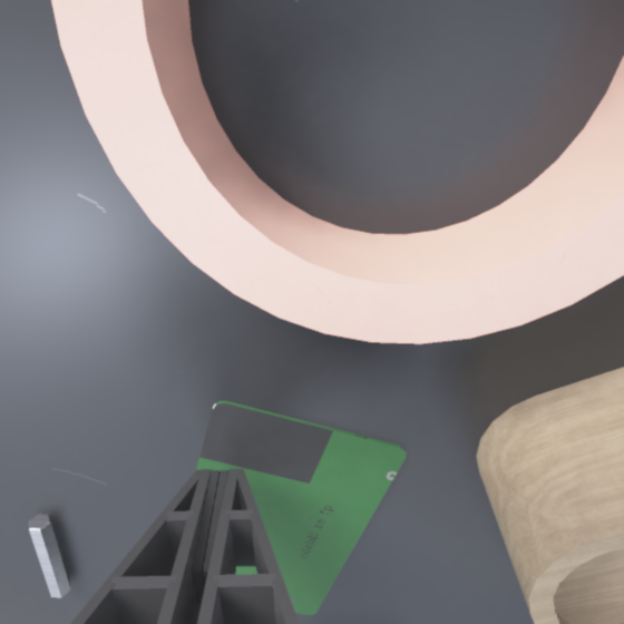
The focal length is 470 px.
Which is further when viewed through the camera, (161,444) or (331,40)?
(161,444)

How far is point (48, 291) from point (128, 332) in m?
0.020

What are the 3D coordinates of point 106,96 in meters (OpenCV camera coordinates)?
(-0.029, -0.030, 0.066)

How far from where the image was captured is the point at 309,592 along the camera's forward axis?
6.39 inches

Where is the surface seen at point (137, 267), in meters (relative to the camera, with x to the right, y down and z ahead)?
(-0.039, -0.010, 0.105)

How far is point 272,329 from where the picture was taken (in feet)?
0.368

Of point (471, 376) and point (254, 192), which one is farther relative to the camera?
point (471, 376)

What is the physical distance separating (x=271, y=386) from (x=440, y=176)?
0.209 ft

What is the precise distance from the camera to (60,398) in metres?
0.124

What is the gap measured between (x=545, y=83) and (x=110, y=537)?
0.555ft

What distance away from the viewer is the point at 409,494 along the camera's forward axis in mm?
138

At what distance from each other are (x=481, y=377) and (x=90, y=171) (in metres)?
0.100

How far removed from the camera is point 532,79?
8.5 cm

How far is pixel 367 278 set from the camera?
80 millimetres

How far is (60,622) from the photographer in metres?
0.177

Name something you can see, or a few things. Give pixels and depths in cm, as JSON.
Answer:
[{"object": "card", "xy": [303, 489], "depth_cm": 13.7}]

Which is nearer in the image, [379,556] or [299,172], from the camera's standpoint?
[299,172]

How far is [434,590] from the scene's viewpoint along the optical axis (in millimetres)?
161
